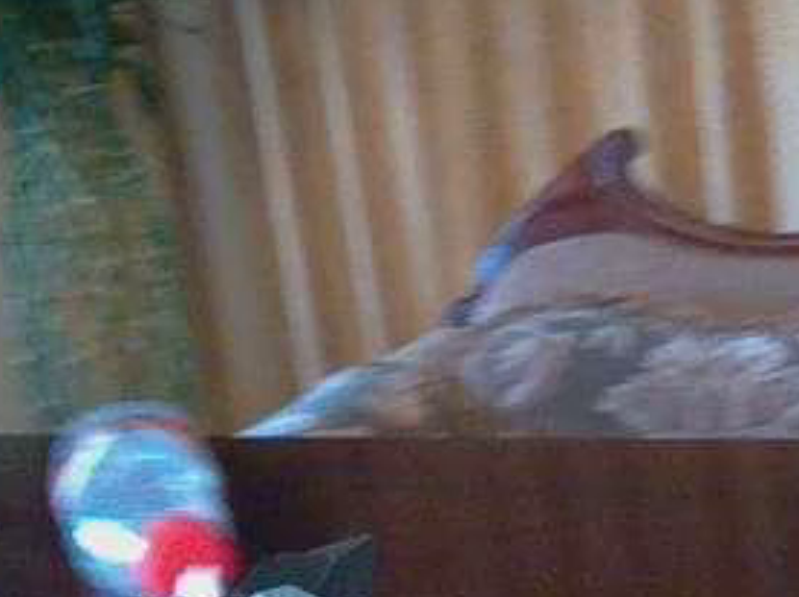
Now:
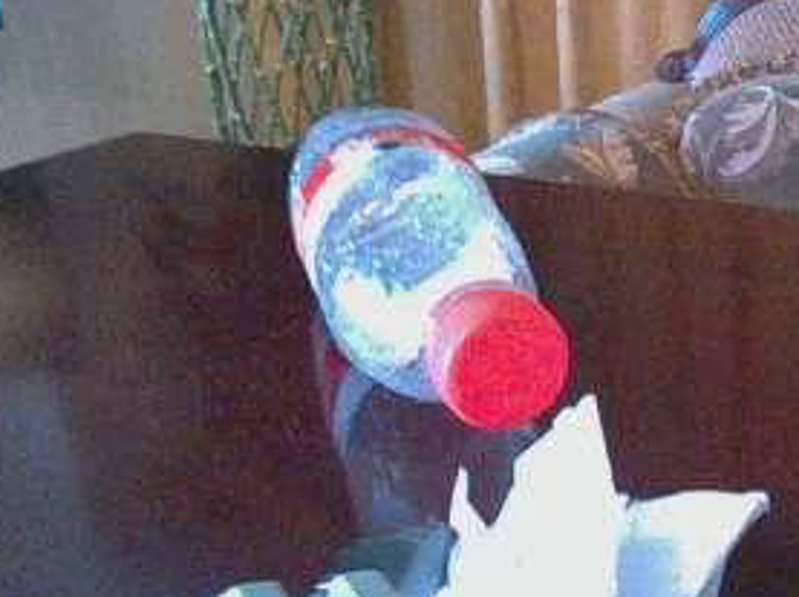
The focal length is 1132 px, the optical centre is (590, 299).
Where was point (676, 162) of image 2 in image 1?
[457, 400]
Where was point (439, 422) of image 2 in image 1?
out of view
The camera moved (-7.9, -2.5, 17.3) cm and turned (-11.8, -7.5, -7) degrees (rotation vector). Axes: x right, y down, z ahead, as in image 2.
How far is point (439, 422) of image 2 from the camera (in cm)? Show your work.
Same point in image 1: out of view, so can't triangulate
Depth by eye ≈ 31.1 cm
